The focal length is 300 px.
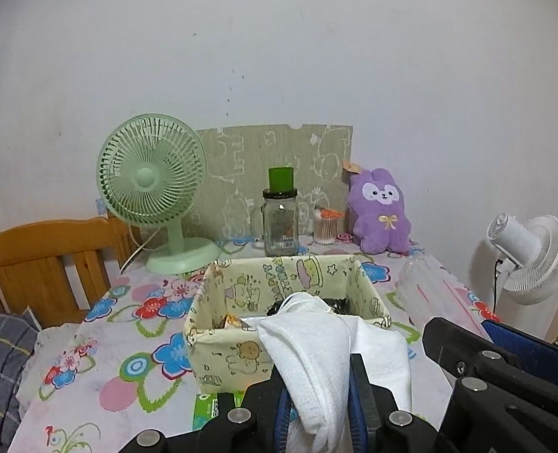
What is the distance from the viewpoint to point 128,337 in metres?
0.390

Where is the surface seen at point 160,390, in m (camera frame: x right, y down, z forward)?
(-0.146, 0.184, 0.293)

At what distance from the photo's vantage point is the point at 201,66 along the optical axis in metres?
0.642

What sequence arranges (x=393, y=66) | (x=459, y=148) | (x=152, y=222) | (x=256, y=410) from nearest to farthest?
(x=256, y=410)
(x=152, y=222)
(x=393, y=66)
(x=459, y=148)

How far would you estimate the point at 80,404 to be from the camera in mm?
260

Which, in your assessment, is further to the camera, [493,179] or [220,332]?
[493,179]

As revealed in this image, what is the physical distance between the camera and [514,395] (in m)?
0.050

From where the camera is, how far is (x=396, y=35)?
0.629 metres

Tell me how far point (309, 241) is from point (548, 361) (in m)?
0.657

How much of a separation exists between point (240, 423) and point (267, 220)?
0.557 metres

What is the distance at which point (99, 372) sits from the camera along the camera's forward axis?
31.6 cm

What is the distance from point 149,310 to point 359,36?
0.767 metres

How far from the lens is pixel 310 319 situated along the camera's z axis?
0.111 metres

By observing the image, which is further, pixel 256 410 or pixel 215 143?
pixel 215 143

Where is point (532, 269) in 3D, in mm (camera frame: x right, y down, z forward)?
(686, 83, 592)

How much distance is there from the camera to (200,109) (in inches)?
26.66

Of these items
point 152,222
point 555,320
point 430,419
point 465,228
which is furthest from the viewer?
point 555,320

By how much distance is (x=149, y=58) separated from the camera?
0.621 m

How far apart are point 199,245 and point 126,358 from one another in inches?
14.15

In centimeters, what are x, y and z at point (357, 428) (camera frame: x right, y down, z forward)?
(2.0, 5.4, 6.5)

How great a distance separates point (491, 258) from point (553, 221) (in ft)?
0.946

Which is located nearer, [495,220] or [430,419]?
[430,419]

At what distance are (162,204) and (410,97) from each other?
64.4 centimetres
